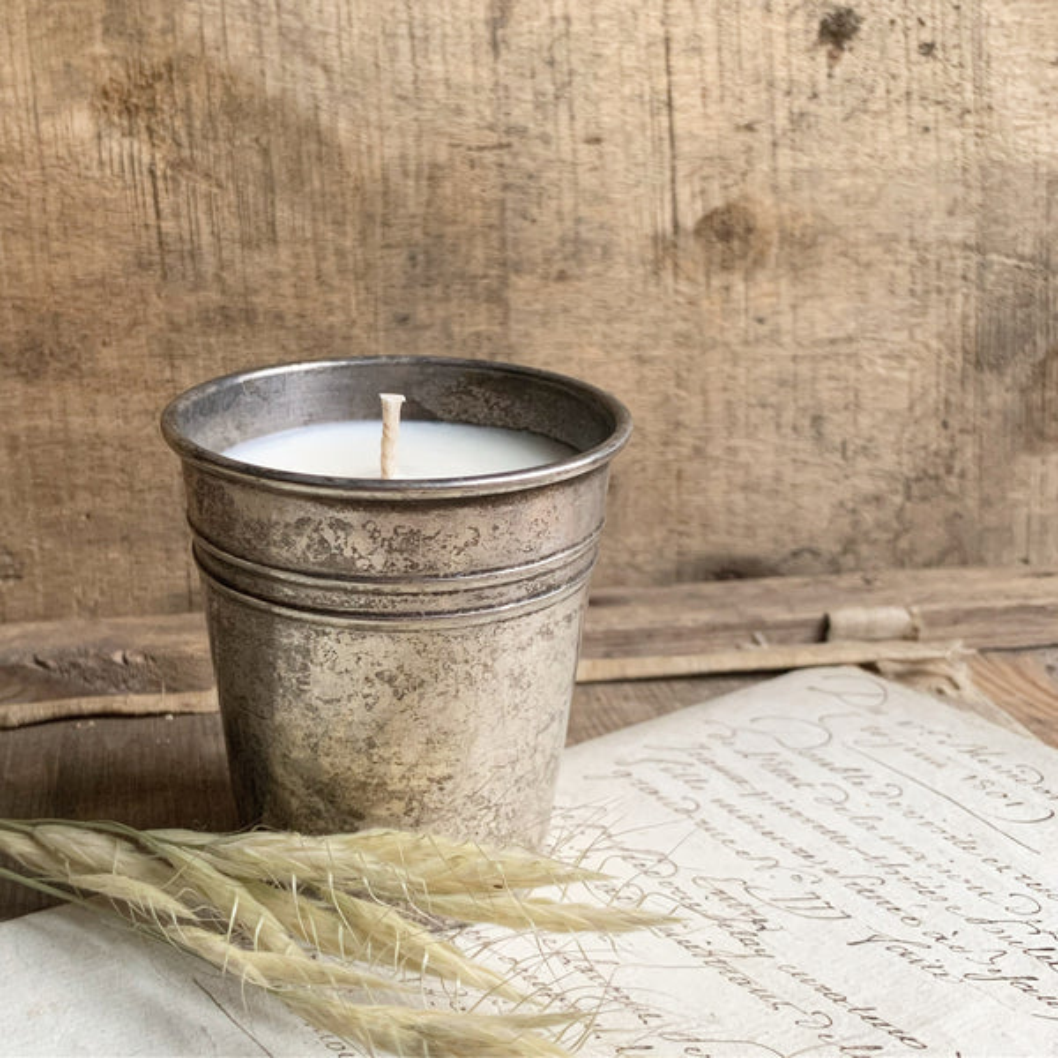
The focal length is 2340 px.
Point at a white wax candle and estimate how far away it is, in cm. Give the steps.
Location: (411, 448)
Edges: (224, 452), (570, 448)
Apparent span = √((570 − 224)² + (452 − 448)²) = 346 px
Real span ≈ 6.5 cm
Depth = focal length × real span / apparent span = 2340 × 6.5 / 346 = 44.0 cm
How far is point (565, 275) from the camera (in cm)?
51.7
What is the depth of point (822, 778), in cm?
47.3
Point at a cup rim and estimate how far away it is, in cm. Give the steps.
Location: (397, 484)
Edges: (164, 434), (630, 434)
Apparent span = 630 − 164 = 466 px
Real span ≈ 7.8 cm
Depth = focal length × real span / apparent span = 2340 × 7.8 / 466 = 39.2 cm
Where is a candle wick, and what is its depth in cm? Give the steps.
Location: (390, 431)
Edges: (388, 476), (392, 394)
Apparent span = √((392 − 388)² + (476 − 394)²) = 82 px
Real span ≈ 1.5 cm
Depth = focal length × real span / apparent span = 2340 × 1.5 / 82 = 42.8 cm
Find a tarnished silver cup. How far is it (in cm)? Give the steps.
Location: (395, 598)
Edges: (385, 358), (409, 827)
Apparent span = √((409 − 385)² + (827 − 358)²) = 470 px
Real span ≈ 8.2 cm
Depth = focal length × real span / apparent span = 2340 × 8.2 / 470 = 40.8 cm
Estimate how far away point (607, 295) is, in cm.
52.1
